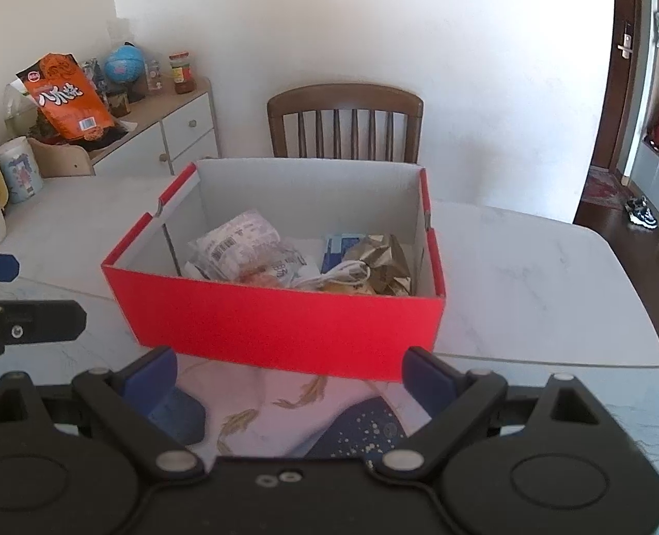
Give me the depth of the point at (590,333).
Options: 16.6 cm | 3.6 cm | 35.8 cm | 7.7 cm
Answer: 35.8 cm
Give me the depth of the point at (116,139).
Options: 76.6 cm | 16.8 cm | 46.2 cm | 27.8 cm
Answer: 76.6 cm
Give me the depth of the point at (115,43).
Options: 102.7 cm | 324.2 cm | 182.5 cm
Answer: 102.7 cm
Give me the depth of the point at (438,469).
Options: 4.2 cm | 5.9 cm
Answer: 5.9 cm
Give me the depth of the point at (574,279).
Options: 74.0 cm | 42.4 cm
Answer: 42.4 cm
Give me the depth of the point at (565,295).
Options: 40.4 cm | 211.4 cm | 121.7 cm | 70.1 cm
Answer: 40.4 cm
